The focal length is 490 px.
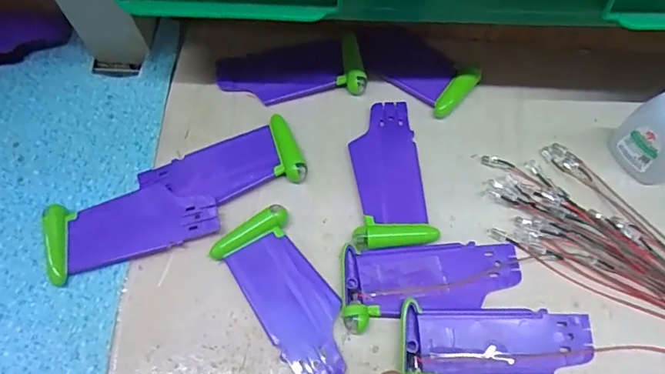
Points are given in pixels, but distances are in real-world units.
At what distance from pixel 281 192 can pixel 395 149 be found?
0.230 ft

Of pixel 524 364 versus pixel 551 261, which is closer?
pixel 524 364

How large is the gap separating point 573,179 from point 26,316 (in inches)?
11.79

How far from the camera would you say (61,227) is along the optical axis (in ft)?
0.848

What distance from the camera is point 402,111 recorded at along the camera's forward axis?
292 mm

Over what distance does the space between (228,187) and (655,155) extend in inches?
8.90

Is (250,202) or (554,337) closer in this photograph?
(554,337)

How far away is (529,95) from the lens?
0.299 meters

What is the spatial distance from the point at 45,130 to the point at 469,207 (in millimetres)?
256

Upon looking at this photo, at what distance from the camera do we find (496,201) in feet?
0.869

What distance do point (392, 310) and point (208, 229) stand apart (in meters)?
0.106

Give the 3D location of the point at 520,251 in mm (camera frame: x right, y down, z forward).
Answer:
(98, 33, 252)

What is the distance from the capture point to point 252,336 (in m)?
0.241

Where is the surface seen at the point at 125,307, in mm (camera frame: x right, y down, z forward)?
(-106, 62, 249)

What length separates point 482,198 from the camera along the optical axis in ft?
0.876

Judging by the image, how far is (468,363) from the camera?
226mm

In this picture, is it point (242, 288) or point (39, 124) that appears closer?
point (242, 288)

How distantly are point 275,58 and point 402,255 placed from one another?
0.151 metres

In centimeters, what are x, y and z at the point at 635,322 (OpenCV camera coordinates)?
(14.7, 6.6, 23.6)

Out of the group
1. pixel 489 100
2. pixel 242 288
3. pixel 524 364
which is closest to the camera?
pixel 524 364

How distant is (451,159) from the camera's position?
0.915 ft

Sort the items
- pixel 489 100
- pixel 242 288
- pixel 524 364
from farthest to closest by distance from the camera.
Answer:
pixel 489 100
pixel 242 288
pixel 524 364

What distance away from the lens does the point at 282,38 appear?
32.0cm
